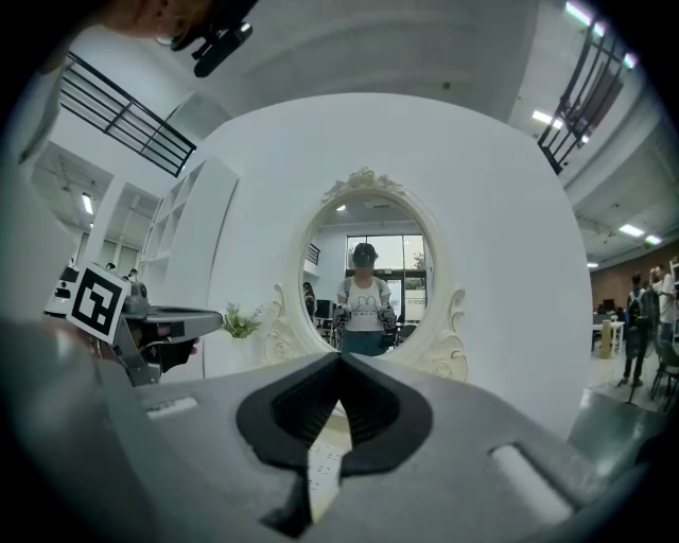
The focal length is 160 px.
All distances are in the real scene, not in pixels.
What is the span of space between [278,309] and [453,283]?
22.68 inches

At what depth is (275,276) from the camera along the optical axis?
601mm

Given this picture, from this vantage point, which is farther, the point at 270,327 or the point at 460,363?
the point at 270,327

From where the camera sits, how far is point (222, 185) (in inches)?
31.56

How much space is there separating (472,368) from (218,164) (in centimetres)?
153.7

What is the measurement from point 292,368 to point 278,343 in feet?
1.687

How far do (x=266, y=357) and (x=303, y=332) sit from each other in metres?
0.192

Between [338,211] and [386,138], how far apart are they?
0.442 metres

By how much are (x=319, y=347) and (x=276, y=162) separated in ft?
3.228

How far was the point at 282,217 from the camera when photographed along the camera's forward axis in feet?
2.163

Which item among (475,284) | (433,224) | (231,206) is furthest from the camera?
(231,206)

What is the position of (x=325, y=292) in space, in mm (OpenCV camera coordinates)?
(-58, 75, 561)

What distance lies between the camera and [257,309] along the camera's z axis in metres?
0.581

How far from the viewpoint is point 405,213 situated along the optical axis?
0.521 meters

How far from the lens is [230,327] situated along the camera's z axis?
48.9cm

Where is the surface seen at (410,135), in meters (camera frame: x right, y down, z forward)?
(0.316, -0.627, 0.572)

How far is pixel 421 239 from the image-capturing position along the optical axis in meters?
0.488

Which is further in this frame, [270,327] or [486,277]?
[270,327]

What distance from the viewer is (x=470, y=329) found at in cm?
36.6

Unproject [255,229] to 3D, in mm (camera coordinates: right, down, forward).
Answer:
(-418, -202, 708)

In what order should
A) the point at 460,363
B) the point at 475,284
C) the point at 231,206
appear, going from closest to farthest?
the point at 460,363 < the point at 475,284 < the point at 231,206

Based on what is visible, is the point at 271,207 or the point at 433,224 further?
the point at 271,207

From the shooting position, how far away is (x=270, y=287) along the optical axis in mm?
597
